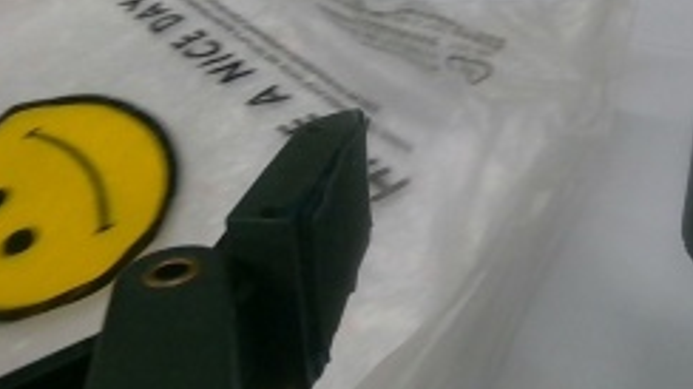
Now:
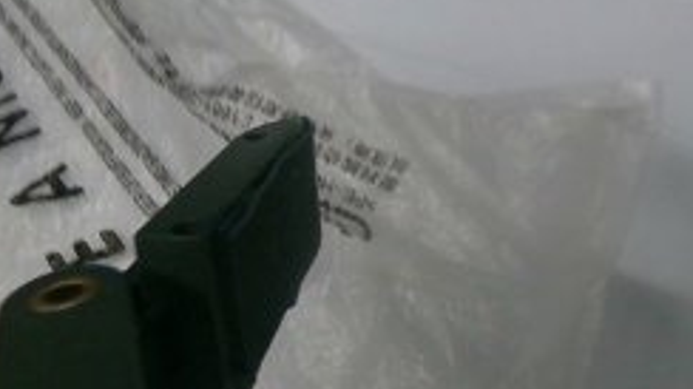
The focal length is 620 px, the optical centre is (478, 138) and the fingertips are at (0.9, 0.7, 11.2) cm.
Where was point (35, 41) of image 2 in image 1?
[236, 27]
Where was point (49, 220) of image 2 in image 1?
[273, 111]
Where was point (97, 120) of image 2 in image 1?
[290, 63]
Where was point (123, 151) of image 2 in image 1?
[311, 77]
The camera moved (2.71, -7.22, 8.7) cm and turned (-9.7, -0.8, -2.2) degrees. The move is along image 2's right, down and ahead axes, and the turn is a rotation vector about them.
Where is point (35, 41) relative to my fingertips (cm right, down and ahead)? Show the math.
In image 1: (236, 27)
Lens distortion: small
With the camera's turn undone = (236, 27) rotated by (9.7, 0.8, 2.2) degrees = (241, -95)
Parallax in x = 241 - 35 = 206 px
Pixels from centre = 241 - 478 = -237 px
Depth = (focal length * move right - pixels from centre * move ahead) / parallax = (620 * 2.71 - (-237) * 8.7) / 206 = (1680.2 - (-2061.9)) / 206 = 3742.1 / 206 = 18.2 cm
Right of the camera ≈ -13.2 cm
Down from the camera ≈ -2.9 cm
From the fingertips = (right, down, depth) - fingertips = (-13.2, -2.9, 18.2) - (0.9, 0.7, 11.2) = (-14.1, -3.6, 7.0) cm
Is that point where the fingertips would close? no
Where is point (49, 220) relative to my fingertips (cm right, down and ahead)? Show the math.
In image 1: (273, 111)
Lens distortion: small
With the camera's turn undone = (273, 111) rotated by (9.7, 0.8, 2.2) degrees = (281, -4)
Parallax in x = 281 - 49 = 232 px
Pixels from centre = 281 - 478 = -197 px
Depth = (focal length * move right - pixels from centre * move ahead) / parallax = (620 * 2.71 - (-197) * 8.7) / 232 = (1680.2 - (-1713.9)) / 232 = 3394.1 / 232 = 14.6 cm
Right of the camera = (x - centre x) * depth / focal length = (49 - 478) * 14.6 / 620 = -10.1 cm
Down from the camera = (y - centre y) * depth / focal length = (220 - 138) * 14.6 / 620 = 1.9 cm
From the fingertips = (right, down, depth) - fingertips = (-10.1, 1.9, 14.6) - (0.9, 0.7, 11.2) = (-11.0, 1.2, 3.4) cm
Is that point where the fingertips would close? no
